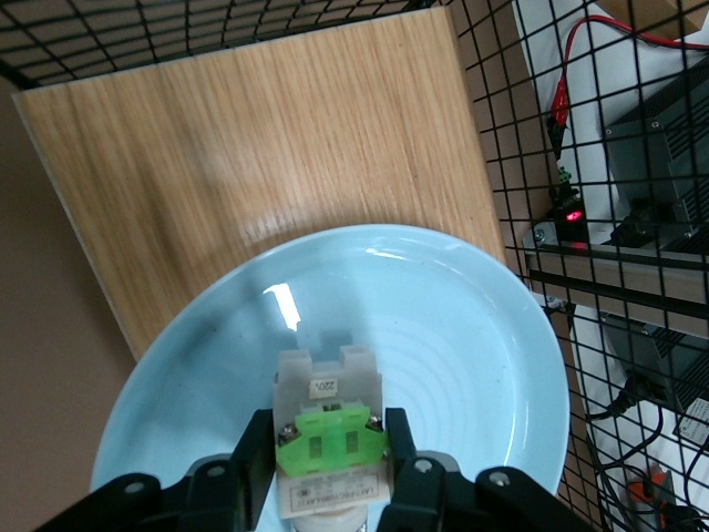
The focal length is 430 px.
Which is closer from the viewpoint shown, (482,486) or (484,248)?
(482,486)

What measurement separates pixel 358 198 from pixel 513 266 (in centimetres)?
26.5

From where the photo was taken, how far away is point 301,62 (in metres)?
0.15

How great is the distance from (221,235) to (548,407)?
0.518 ft

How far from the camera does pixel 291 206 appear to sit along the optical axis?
15.9 cm

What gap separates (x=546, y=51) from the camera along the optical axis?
37.3 cm

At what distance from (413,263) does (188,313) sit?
8.4 centimetres

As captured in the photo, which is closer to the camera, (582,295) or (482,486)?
(482,486)

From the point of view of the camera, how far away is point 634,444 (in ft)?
1.55

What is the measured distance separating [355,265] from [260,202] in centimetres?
4.1

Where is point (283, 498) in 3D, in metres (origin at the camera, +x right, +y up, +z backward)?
(-0.024, -0.073, -0.137)

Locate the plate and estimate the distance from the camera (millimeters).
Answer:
[444, 333], 184 millimeters

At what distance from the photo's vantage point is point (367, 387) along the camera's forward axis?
148mm

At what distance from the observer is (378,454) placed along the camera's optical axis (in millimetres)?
143

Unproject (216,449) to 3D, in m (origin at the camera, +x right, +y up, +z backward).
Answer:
(-0.052, -0.066, -0.158)

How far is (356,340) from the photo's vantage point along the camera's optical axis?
17.3 cm

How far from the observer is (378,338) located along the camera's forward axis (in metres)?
0.18
